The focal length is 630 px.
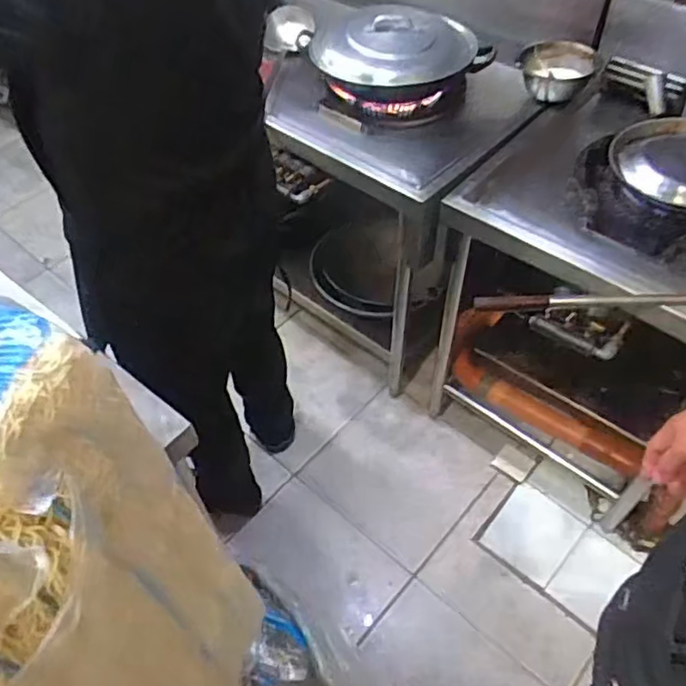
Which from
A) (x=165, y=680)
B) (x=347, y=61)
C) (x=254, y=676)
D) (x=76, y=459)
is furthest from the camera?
(x=347, y=61)

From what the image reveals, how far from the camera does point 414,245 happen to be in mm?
1345

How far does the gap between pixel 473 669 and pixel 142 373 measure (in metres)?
0.993

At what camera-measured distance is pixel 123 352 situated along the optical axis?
1400mm

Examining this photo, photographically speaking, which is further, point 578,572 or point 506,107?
point 578,572

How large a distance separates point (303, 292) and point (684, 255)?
2.555ft

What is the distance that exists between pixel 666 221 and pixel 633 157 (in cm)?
13.4

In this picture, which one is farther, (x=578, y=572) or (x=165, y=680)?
(x=578, y=572)

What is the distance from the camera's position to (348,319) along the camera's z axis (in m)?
1.540

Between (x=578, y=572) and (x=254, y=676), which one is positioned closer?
(x=254, y=676)

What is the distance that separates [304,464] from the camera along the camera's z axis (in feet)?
5.369

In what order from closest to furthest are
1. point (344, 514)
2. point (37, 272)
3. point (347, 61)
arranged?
point (347, 61), point (344, 514), point (37, 272)

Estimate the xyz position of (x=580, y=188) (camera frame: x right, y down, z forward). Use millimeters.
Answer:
(423, -274, 1114)

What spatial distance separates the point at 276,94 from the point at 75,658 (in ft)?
3.483

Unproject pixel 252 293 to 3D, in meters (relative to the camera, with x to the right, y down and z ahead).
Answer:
(-0.206, -0.112, 1.422)

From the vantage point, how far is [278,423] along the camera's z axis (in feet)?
5.273

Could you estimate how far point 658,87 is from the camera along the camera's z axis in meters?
1.139

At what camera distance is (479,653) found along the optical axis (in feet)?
4.535

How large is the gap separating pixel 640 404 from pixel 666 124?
55.5 cm

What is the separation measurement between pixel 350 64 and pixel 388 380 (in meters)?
0.795

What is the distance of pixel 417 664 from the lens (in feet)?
4.526

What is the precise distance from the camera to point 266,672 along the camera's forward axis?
99.8cm

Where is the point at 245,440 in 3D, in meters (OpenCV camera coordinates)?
(-0.246, 0.246, 1.581)
